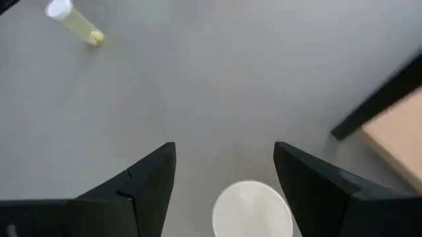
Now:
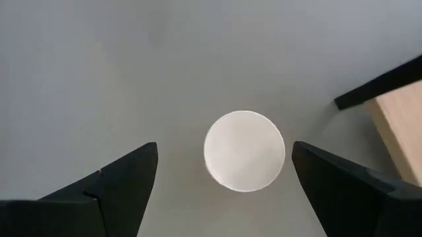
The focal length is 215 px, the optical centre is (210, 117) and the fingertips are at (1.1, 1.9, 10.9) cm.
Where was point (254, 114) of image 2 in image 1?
[255, 184]
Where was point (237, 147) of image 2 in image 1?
[244, 220]
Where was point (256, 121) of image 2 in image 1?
[257, 192]
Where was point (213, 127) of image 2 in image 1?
[217, 206]
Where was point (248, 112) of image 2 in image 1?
[249, 184]
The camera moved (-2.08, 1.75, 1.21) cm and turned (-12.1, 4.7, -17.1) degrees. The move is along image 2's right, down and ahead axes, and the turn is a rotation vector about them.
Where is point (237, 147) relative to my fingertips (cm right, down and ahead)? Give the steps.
In image 1: (244, 220)
Lens distortion: small
Without the rotation = (244, 220) rotated by (12.1, -4.7, 17.1) degrees = (202, 171)
Parallax in x = 202 − 237 = -35 px
Pixels from centre = 202 − 210 = -8 px
Depth = (focal length × move right − pixels from centre × move ahead) / parallax = (215 × (-2.08) − (-8) × 1.21) / (-35) = (-447.2 − (-9.68)) / (-35) = -437.52 / (-35) = 12.5 cm
Right of the camera = (x − centre x) × depth / focal length = (237 − 210) × 12.5 / 215 = 1.6 cm
Down from the camera = (y − centre y) × depth / focal length = (147 − 117) × 12.5 / 215 = 1.7 cm
Offset = (right, down, depth) − fingertips = (1.6, 1.7, 12.5) − (1.1, 1.9, 10.9) = (0.5, -0.2, 1.6) cm
Between the fingers? no
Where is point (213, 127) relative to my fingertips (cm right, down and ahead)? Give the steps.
In image 1: (217, 206)
Lens distortion: small
Without the rotation = (217, 206) rotated by (12.1, -4.7, 17.1) degrees = (181, 153)
Parallax in x = 181 − 213 = -32 px
Pixels from centre = 181 − 210 = -29 px
Depth = (focal length × move right − pixels from centre × move ahead) / parallax = (215 × (-2.08) − (-29) × 1.21) / (-32) = (-447.2 − (-35.09)) / (-32) = -412.11 / (-32) = 12.9 cm
Right of the camera = (x − centre x) × depth / focal length = (213 − 210) × 12.9 / 215 = 0.2 cm
Down from the camera = (y − centre y) × depth / focal length = (127 − 117) × 12.9 / 215 = 0.6 cm
Offset = (right, down, depth) − fingertips = (0.2, 0.6, 12.9) − (1.1, 1.9, 10.9) = (-0.9, -1.3, 2.0) cm
Between the fingers? no
